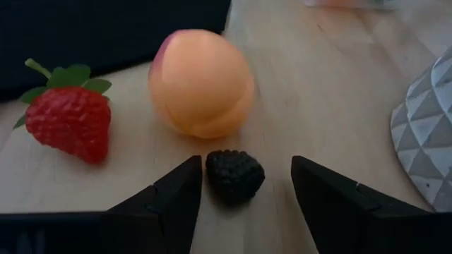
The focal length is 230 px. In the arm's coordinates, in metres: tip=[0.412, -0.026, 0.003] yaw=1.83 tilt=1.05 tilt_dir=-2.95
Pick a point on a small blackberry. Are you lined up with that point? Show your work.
Small blackberry: pixel (234, 175)
Spot straight below the gripper: (248, 168)
Error right in the picture ≈ -0.009 m
Error up in the picture ≈ -0.010 m
Picture right, in the arm's axes = (cos(yaw), sin(yaw)) = (cos(1.83), sin(1.83)) = (-0.256, 0.967)
Picture up, in the arm's axes = (-sin(yaw), cos(yaw)) = (-0.967, -0.256)
Move = error right × picture right + error up × picture up = -0.009 × (-0.256, 0.967) + (-0.010) × (-0.967, -0.256) = (0.012, -0.006) m
Goal = tip + move = (0.412, -0.026) + (0.012, -0.006) = (0.424, -0.032) m
Length of the move = √(0.012² + (-0.006)²) = 0.013 m
Lined up (within 0.02 m)? 0.013 < 0.02, so yes
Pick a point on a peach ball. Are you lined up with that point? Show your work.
Peach ball: pixel (201, 82)
Spot straight below the gripper: (248, 168)
Error right in the picture ≈ -0.024 m
Error up in the picture ≈ 0.018 m
Picture right, in the arm's axes = (cos(yaw), sin(yaw)) = (cos(1.83), sin(1.83)) = (-0.256, 0.967)
Picture up, in the arm's axes = (-sin(yaw), cos(yaw)) = (-0.967, -0.256)
Move = error right × picture right + error up × picture up = -0.024 × (-0.256, 0.967) + 0.018 × (-0.967, -0.256) = (-0.011, -0.028) m
Goal = tip + move = (0.412, -0.026) + (-0.011, -0.028) = (0.401, -0.054) m
Length of the move = √((-0.011)² + (-0.028)²) = 0.030 m
Lined up (within 0.02 m)? 0.030 ≥ 0.02, so no
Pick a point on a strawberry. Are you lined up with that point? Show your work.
Strawberry: pixel (68, 122)
Spot straight below the gripper: (248, 168)
Error right in the picture ≈ -0.079 m
Error up in the picture ≈ 0.006 m
Picture right, in the arm's axes = (cos(yaw), sin(yaw)) = (cos(1.83), sin(1.83)) = (-0.256, 0.967)
Picture up, in the arm's axes = (-sin(yaw), cos(yaw)) = (-0.967, -0.256)
Move = error right × picture right + error up × picture up = -0.079 × (-0.256, 0.967) + 0.006 × (-0.967, -0.256) = (0.014, -0.078) m
Goal = tip + move = (0.412, -0.026) + (0.014, -0.078) = (0.426, -0.104) m
Length of the move = √(0.014² + (-0.078)²) = 0.079 m
Lined up (within 0.02 m)? 0.079 ≥ 0.02, so no
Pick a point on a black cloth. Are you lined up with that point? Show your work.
Black cloth: pixel (106, 29)
Spot straight below the gripper: (248, 168)
Error right in the picture ≈ -0.098 m
Error up in the picture ≈ 0.105 m
Picture right, in the arm's axes = (cos(yaw), sin(yaw)) = (cos(1.83), sin(1.83)) = (-0.256, 0.967)
Picture up, in the arm's axes = (-sin(yaw), cos(yaw)) = (-0.967, -0.256)
Move = error right × picture right + error up × picture up = -0.098 × (-0.256, 0.967) + 0.105 × (-0.967, -0.256) = (-0.076, -0.122) m
Goal = tip + move = (0.412, -0.026) + (-0.076, -0.122) = (0.336, -0.148) m
Length of the move = √((-0.076)² + (-0.122)²) = 0.144 m
Lined up (within 0.02 m)? 0.144 ≥ 0.02, so no
